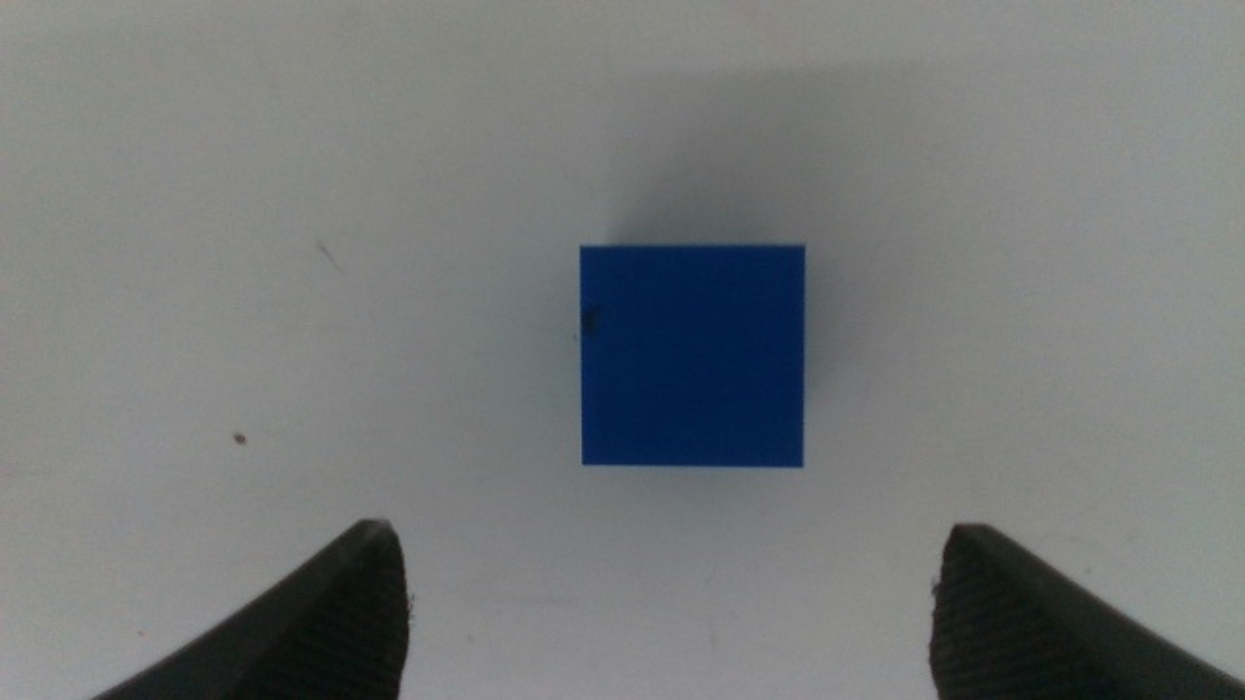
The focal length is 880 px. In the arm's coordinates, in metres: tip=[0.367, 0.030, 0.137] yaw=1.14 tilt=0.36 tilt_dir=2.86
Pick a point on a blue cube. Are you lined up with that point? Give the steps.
Blue cube: at (689, 308)
Where the gripper would land: (669, 470)
Gap right in the image ≈ 0.005 m
Gap up in the image ≈ 0.043 m
Image right, in the arm's axes = (cos(yaw), sin(yaw)) = (cos(1.14), sin(1.14)) = (0.418, 0.909)
Image up, in the arm's axes = (-sin(yaw), cos(yaw)) = (-0.909, 0.418)
Move = gap right × image right + gap up × image up = 0.005 × (0.418, 0.909) + 0.043 × (-0.909, 0.418) = (-0.037, 0.023) m
New position = tip + move = (0.367, 0.030) + (-0.037, 0.023) = (0.330, 0.053) m
Length of the move = √((-0.037)² + 0.023²) = 0.044 m
Lined up (within 0.02 m)? 0.044 ≥ 0.02, so no
